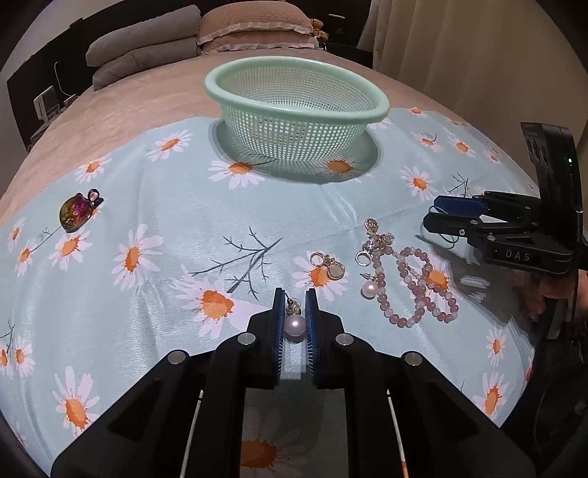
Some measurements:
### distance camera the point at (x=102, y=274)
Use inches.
Around 5.2 inches.

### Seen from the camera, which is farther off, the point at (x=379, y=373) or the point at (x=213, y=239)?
It's the point at (x=213, y=239).

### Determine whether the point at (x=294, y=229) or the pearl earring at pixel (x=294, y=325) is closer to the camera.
The closer one is the pearl earring at pixel (x=294, y=325).

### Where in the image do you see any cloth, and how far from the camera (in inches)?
(x=184, y=206), 6.9 inches

